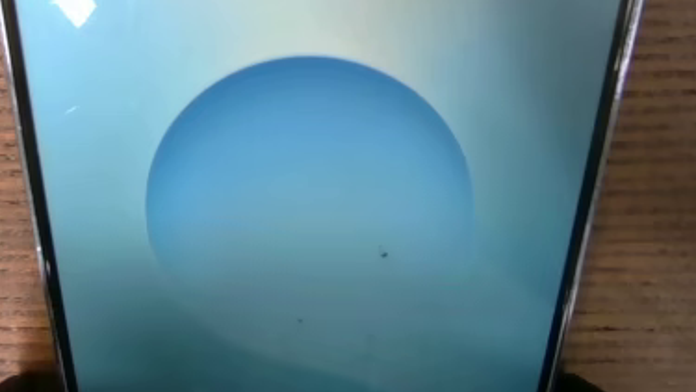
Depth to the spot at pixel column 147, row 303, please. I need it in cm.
7.9 centimeters.
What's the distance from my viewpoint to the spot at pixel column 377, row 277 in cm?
8.0 centimeters.
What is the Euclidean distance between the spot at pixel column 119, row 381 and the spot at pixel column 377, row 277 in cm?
4.0 centimeters.
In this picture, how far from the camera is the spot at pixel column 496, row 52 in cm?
7.1 centimeters.
